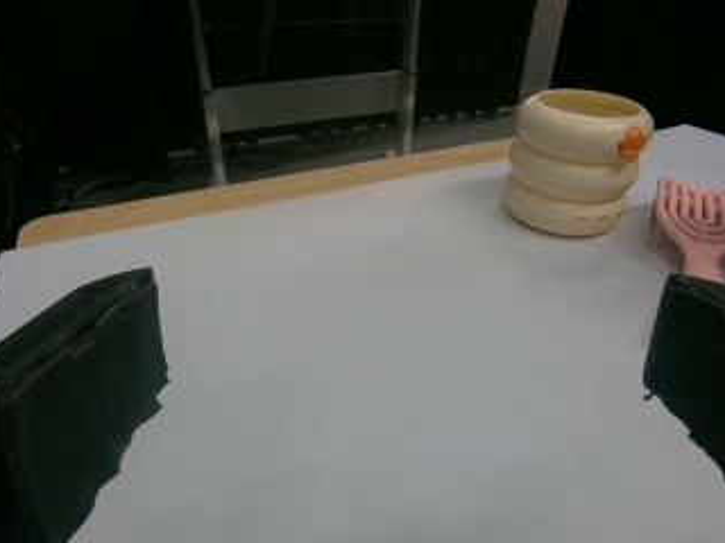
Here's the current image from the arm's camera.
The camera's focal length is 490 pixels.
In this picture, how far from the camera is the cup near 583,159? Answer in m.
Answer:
about 0.368 m
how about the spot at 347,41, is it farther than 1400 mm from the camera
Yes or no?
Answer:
yes
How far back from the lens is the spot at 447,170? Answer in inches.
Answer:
about 20.5 in
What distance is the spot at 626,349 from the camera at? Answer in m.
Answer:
about 0.300 m
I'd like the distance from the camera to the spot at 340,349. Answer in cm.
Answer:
about 29.4 cm
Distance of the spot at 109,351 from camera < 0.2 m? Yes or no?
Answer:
yes
